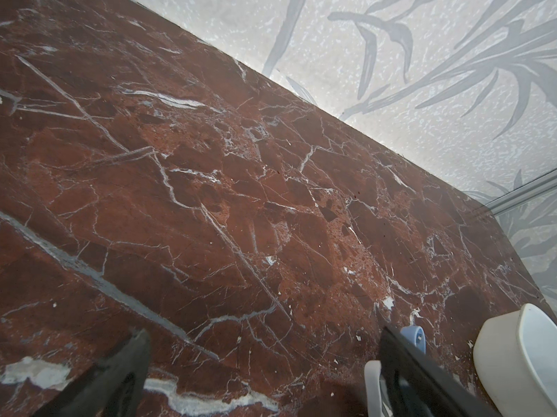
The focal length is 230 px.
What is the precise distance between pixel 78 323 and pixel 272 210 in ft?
0.662

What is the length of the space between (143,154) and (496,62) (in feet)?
2.173

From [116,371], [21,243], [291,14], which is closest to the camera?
[116,371]

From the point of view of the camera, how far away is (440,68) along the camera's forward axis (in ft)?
1.637

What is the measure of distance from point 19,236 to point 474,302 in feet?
1.954

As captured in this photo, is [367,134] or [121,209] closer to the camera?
[121,209]

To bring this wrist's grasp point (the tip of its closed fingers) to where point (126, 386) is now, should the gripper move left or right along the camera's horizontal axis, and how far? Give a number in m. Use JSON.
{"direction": "left", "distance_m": 0.046}

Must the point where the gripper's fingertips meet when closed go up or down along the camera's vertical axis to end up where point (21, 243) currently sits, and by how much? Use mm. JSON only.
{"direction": "up", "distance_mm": 27}

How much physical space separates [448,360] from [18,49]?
0.595 metres

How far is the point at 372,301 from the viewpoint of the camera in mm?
299

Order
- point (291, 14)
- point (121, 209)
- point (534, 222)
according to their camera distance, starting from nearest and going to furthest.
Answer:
point (121, 209) < point (291, 14) < point (534, 222)

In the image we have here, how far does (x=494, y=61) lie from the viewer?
0.490m

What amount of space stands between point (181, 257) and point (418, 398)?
0.184 metres

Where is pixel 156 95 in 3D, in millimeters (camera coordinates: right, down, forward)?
(-155, -135, 288)

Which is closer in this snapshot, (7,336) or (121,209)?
(7,336)

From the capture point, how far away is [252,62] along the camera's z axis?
474 millimetres

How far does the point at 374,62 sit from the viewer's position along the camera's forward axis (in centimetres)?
48.5

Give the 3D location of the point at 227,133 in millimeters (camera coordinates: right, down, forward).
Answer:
(-71, -97, 320)

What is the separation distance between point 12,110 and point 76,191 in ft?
0.305

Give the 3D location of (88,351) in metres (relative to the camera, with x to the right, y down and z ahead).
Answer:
(-0.123, 0.087, 0.144)

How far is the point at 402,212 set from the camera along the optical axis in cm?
45.6

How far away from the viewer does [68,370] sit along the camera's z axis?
135 mm

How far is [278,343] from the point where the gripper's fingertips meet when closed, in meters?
0.134

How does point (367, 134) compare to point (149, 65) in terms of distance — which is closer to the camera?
point (149, 65)

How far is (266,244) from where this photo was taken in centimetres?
25.9

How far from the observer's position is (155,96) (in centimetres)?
28.5

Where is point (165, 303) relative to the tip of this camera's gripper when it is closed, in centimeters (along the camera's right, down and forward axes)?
(-8.3, 2.0, 8.6)
